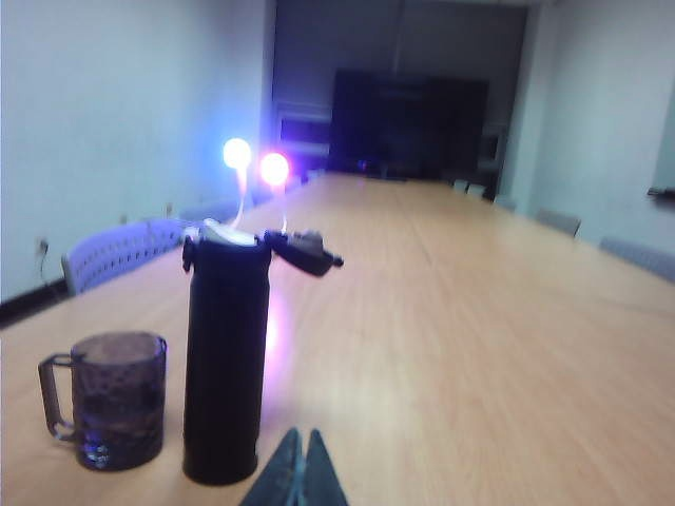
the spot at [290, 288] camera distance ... 39.4 in
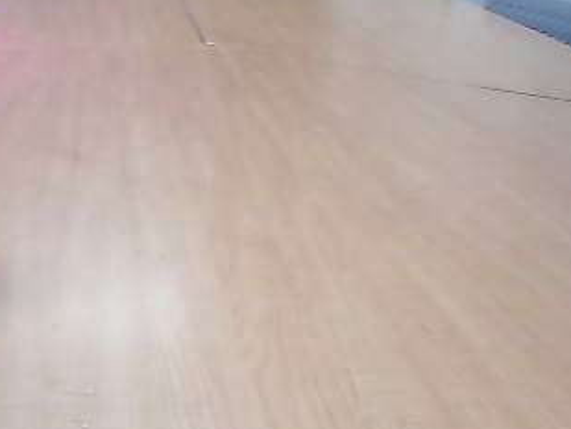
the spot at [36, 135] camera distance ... 30.8 in
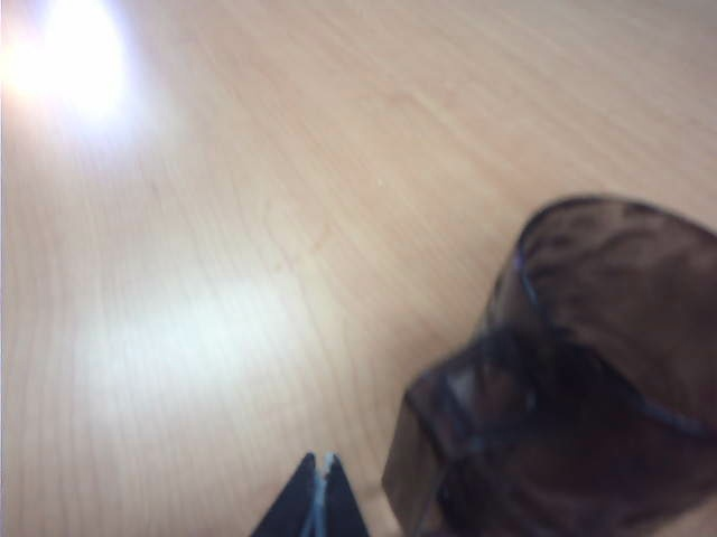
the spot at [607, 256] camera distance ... 6.7 in
